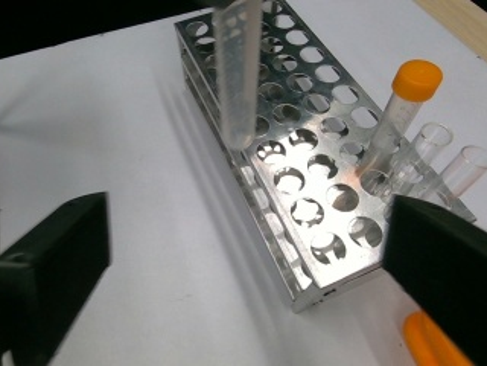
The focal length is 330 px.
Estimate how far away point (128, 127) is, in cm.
32.4
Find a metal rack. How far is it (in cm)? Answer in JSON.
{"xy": [318, 217], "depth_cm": 19.0}
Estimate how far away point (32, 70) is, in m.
0.369
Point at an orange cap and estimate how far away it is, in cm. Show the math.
Position in the image: (417, 80)
Endpoints: (407, 100), (426, 62)
Apparent span = sqrt((426 - 407)^2 + (100 - 62)^2) = 42 px
Real span ≈ 2.2 cm
Depth = focal length * real span / apparent span = 330 * 2.2 / 42 = 17.3 cm
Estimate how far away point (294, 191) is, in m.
0.200
